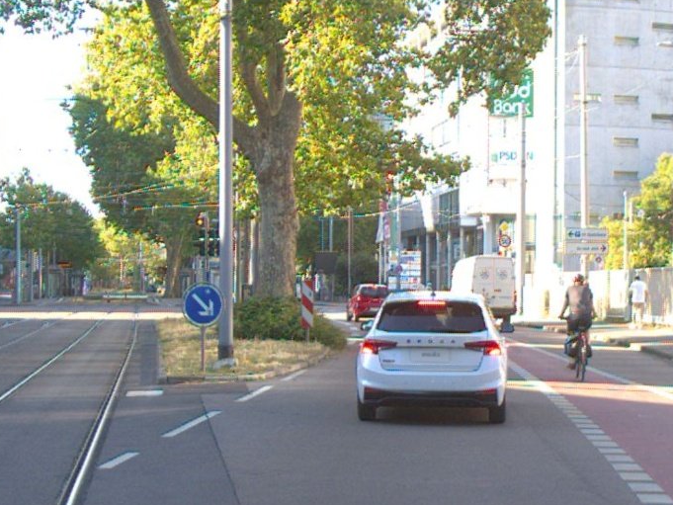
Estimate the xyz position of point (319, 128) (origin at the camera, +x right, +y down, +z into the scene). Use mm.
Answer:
(-468, -3398, 46294)

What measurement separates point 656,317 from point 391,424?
4004 cm

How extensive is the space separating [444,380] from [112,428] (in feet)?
11.9

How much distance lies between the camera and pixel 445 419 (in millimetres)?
18397

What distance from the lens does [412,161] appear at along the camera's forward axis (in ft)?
159

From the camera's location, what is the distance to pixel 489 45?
104 ft

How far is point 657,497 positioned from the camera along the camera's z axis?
38.8 ft

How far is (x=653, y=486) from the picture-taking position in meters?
12.4

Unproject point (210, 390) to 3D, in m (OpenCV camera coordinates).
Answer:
(-1.80, 1.87, 22.68)

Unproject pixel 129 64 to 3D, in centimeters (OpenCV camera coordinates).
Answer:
(-728, -630, 5653)

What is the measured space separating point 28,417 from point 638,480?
8345 millimetres

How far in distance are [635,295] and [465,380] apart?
127 feet

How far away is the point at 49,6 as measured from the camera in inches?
1554

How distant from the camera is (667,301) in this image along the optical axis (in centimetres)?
5470

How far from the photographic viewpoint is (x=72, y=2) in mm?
39858

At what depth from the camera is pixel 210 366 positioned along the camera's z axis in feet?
88.7
